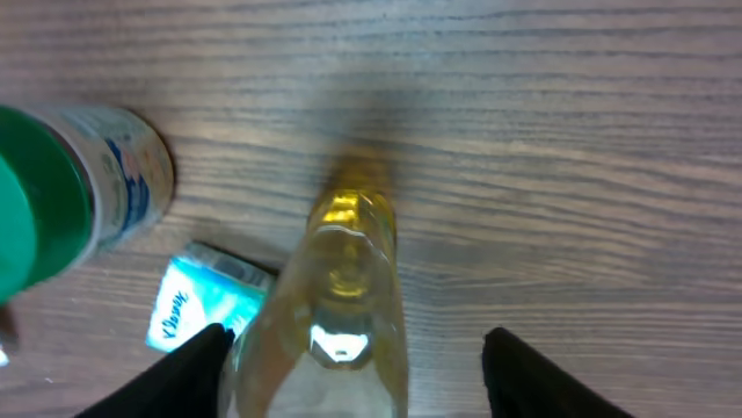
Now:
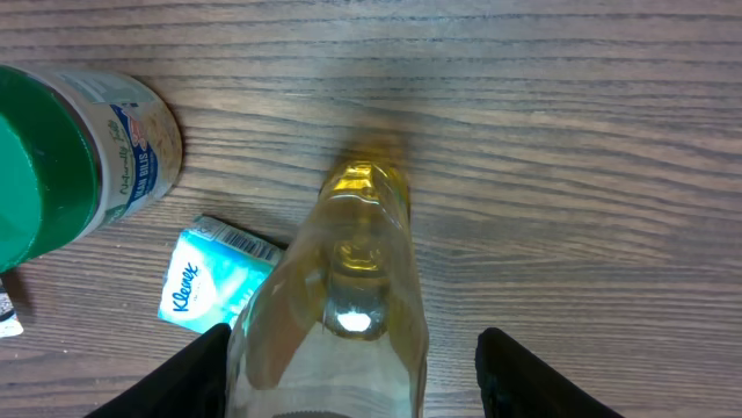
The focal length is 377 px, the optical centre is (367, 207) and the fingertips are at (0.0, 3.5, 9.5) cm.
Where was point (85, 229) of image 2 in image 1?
[76, 260]
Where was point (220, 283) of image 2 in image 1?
[210, 310]
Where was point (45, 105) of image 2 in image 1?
[42, 142]
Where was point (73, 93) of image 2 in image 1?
[69, 130]
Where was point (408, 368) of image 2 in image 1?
[390, 397]
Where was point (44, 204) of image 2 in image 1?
[38, 239]
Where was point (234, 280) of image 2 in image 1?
[224, 306]
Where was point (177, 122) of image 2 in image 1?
[169, 151]
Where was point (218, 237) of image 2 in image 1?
[208, 264]
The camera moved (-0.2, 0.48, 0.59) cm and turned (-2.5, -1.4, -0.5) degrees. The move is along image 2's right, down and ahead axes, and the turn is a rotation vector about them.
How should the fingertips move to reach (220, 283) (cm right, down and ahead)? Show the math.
In image 1: (210, 310)
Lens distortion: small
With the camera's turn undone = (210, 310) rotated by (2.5, 1.4, 0.5) degrees = (222, 290)
Shift in y = 290 - 283 = 7 px, too small to triangulate
Estimated depth ~ 18.1 cm
Right of the camera = (x - centre x) * depth / focal length = (220 - 367) * 18.1 / 377 = -7.1 cm
Down from the camera = (y - centre y) * depth / focal length = (283 - 207) * 18.1 / 377 = 3.6 cm
Offset = (right, down, depth) - fingertips = (-7.1, 3.6, 18.1) - (0.0, 3.5, 9.5) = (-7.1, 0.1, 8.6) cm
Is that point where the fingertips would close? no
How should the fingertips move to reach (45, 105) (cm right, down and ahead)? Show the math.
In image 1: (42, 142)
Lens distortion: small
With the camera's turn undone = (42, 142) rotated by (2.5, 1.4, 0.5) degrees = (56, 124)
Shift in y = 124 - 105 = 19 px
Pixels from centre = 124 - 207 = -83 px
Depth = (focal length * move down - pixels from centre * move ahead) / shift = (377 * 0.48 - (-83) * 0.59) / 19 = (180.96 - (-48.97)) / 19 = 229.93 / 19 = 12.1 cm
Right of the camera ~ -10.5 cm
Down from the camera ~ -3.3 cm
Offset = (right, down, depth) - fingertips = (-10.5, -3.3, 12.1) - (0.0, 3.5, 9.5) = (-10.5, -6.8, 2.6) cm
Is that point where the fingertips would close? no
